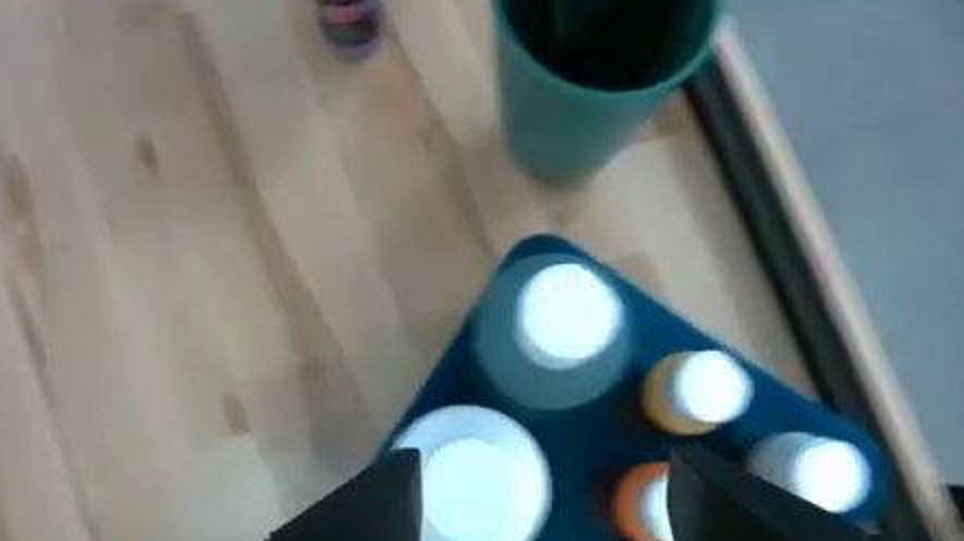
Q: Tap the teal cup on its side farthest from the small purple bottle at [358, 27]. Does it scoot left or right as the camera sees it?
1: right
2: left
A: 2
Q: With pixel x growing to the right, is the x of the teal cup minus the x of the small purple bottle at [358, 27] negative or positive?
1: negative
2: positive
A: 2
